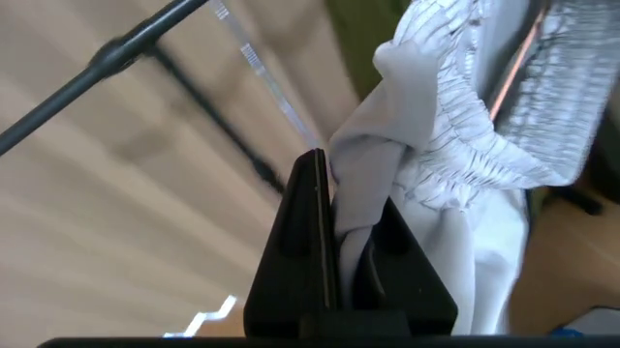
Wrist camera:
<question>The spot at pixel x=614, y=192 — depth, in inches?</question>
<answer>The camera is 39.0 in from the spot at pixel x=614, y=192.</answer>
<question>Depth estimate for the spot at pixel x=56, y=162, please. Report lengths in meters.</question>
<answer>Roughly 0.621 m.</answer>
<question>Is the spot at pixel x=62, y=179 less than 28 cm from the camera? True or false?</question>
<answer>false</answer>
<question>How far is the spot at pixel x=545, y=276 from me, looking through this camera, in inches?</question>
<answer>Roughly 38.3 in.</answer>
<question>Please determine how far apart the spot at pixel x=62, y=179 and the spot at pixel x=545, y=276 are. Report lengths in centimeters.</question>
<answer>Roughly 134.4 cm.</answer>
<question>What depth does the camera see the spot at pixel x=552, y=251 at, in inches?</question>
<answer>About 39.5 in.</answer>
